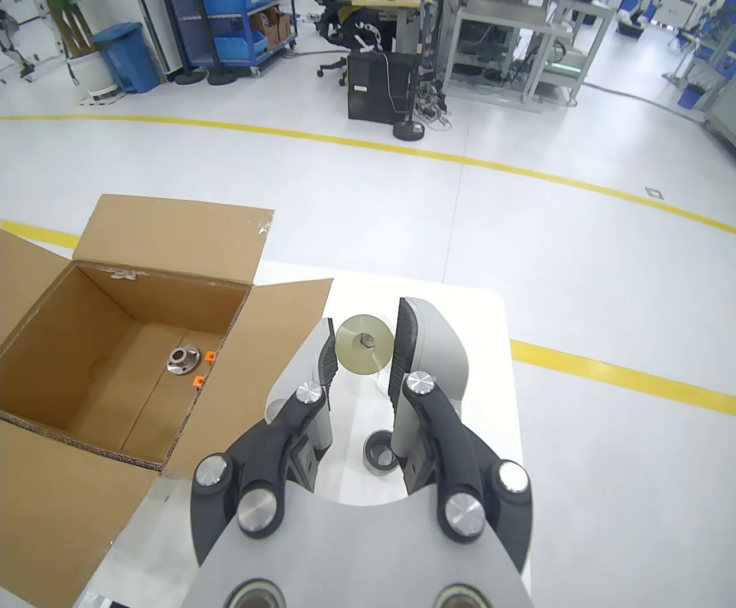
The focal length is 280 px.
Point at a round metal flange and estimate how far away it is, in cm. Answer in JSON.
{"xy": [182, 360], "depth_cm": 46.5}
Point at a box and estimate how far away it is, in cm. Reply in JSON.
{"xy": [95, 418], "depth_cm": 42.8}
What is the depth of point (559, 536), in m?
0.832
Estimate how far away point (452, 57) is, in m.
2.432
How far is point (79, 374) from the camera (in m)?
0.439
